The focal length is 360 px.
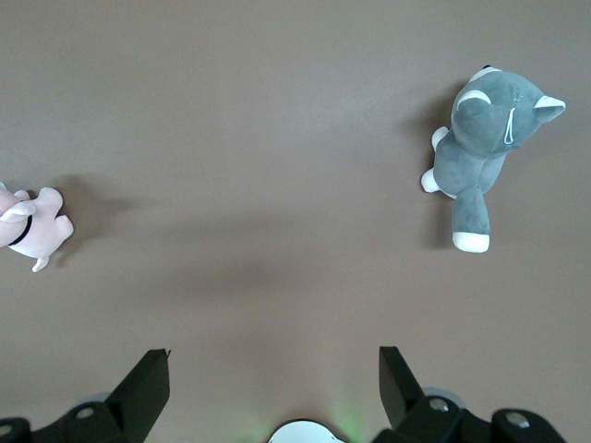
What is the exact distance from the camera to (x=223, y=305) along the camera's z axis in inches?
26.67

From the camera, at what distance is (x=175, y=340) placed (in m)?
0.692

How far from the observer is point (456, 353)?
691mm

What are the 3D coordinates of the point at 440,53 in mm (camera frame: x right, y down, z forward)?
(237, -280, 586)

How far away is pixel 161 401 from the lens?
140mm

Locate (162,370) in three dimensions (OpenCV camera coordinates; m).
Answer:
(-0.055, 0.060, 0.145)

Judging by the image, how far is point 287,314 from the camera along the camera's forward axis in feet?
2.229

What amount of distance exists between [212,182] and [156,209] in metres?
0.116

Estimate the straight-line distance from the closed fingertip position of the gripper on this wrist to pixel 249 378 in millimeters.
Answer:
603

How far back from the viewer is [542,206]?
633 mm

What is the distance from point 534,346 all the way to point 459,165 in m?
0.416

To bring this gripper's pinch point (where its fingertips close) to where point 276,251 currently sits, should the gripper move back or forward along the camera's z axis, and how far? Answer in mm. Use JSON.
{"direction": "forward", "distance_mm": 492}

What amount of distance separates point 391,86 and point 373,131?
7.9 cm

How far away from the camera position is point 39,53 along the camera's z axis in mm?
593

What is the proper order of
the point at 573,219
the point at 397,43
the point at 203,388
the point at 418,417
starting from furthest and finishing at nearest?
1. the point at 203,388
2. the point at 573,219
3. the point at 397,43
4. the point at 418,417

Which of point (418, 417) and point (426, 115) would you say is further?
point (426, 115)

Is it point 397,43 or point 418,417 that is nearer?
point 418,417

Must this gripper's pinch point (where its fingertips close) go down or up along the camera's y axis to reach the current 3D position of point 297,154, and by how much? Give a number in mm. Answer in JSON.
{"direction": "up", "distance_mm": 179}

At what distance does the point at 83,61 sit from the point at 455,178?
2.100ft

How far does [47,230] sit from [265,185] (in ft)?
1.232

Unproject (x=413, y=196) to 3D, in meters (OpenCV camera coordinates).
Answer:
(0.205, -0.048, 0.633)

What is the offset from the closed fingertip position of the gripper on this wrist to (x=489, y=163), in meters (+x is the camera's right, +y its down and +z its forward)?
(0.296, -0.148, 0.363)

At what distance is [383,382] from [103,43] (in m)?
0.679

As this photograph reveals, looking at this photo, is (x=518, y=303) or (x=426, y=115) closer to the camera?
(x=426, y=115)

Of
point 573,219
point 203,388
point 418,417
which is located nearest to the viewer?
point 418,417

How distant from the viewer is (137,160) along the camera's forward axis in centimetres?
62.6

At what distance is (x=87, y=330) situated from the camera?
69.1cm
